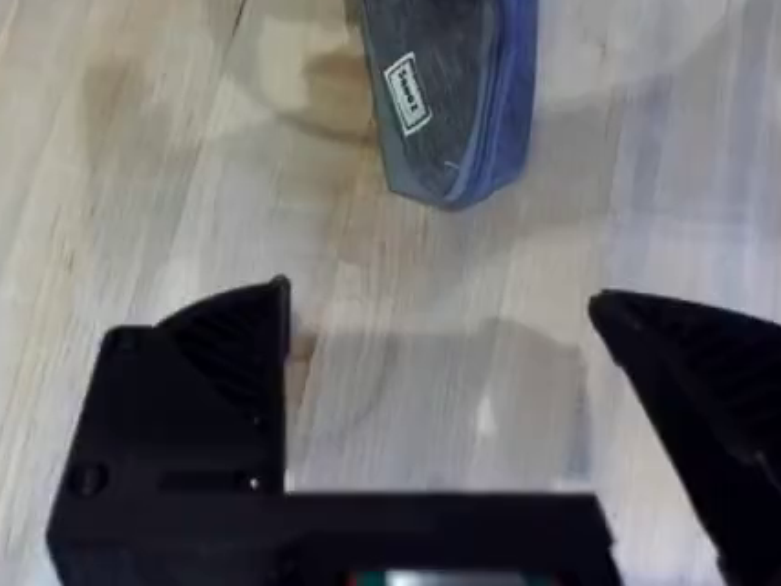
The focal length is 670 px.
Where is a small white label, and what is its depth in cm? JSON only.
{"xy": [405, 92], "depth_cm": 34.3}
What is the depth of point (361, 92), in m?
0.385
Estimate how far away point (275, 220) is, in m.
0.373
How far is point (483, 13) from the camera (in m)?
0.290
